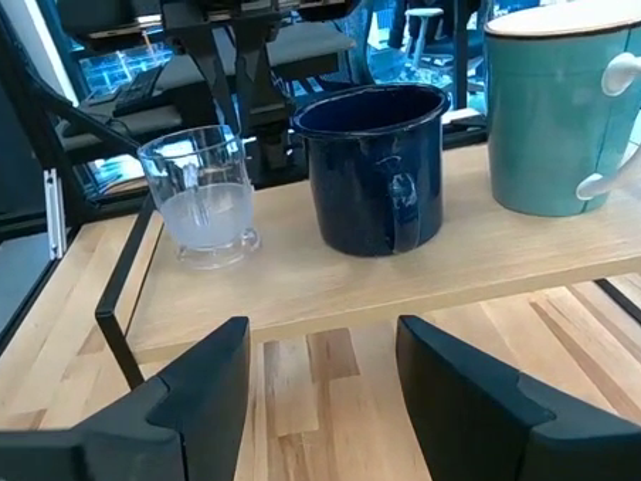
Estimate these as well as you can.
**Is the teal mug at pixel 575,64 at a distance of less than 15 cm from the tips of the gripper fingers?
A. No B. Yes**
A.

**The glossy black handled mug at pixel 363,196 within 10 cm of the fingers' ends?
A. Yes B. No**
B.

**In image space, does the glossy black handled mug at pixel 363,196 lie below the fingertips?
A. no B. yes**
A.

